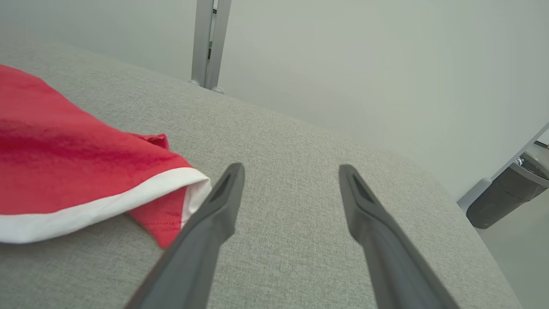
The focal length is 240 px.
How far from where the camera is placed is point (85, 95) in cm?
27.5

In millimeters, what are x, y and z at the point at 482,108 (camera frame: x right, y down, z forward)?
(597, -131, 652)

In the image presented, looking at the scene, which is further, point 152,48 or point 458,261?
point 152,48

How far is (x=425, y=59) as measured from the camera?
595 mm

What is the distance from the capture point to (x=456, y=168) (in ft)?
2.544

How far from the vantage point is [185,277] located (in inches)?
2.47

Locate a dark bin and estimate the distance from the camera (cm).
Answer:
[511,189], 80.5 cm

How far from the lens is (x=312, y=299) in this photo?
0.180m

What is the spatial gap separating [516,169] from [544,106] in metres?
0.231

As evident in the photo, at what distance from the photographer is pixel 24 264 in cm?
14.4

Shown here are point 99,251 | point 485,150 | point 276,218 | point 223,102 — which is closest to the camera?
point 99,251

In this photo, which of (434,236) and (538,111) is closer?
(434,236)

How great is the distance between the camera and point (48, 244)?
0.155m

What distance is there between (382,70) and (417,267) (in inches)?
26.18

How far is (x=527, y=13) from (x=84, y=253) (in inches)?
35.33

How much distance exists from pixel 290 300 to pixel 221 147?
0.554 feet

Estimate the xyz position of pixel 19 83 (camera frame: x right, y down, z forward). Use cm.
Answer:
(-21.5, -6.0, 19.6)

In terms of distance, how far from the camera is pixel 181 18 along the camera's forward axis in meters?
0.599
